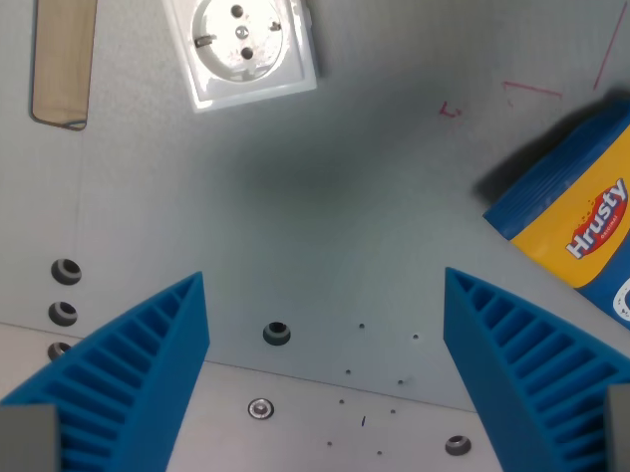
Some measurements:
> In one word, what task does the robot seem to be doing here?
Grasping
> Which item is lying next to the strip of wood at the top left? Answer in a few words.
A white power socket
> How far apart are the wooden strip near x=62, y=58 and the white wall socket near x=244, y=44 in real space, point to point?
10.7 cm
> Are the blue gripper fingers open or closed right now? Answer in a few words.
Open, with a wide gap
